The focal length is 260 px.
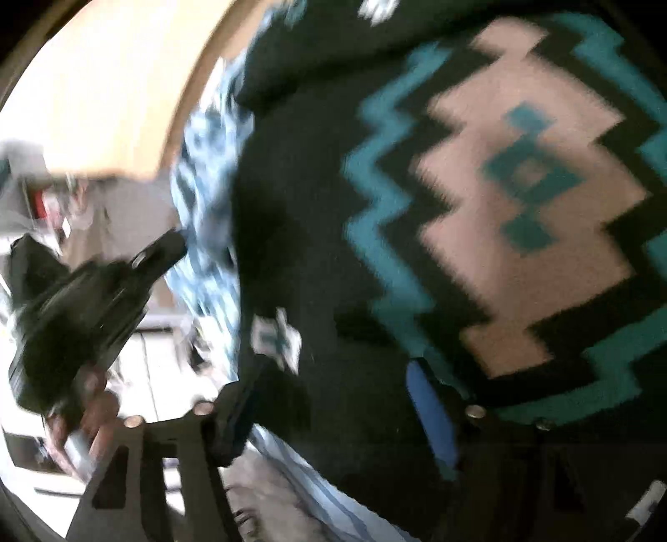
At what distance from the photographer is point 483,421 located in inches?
2.50

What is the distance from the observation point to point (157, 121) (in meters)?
0.363

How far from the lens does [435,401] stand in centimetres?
8.0

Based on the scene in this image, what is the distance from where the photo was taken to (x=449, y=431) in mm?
64

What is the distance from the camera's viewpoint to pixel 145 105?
1.038ft

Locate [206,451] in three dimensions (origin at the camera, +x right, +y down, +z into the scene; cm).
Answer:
(-3.5, 4.7, 5.6)

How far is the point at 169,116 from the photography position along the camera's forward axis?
1.214 ft

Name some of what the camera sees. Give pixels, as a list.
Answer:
- tan diamond (534, 200)

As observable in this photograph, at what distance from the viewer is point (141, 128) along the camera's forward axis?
13.93 inches

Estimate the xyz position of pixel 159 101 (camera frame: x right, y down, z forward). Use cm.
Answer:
(-34.1, -37.1, 32.6)

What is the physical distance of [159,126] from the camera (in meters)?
0.377
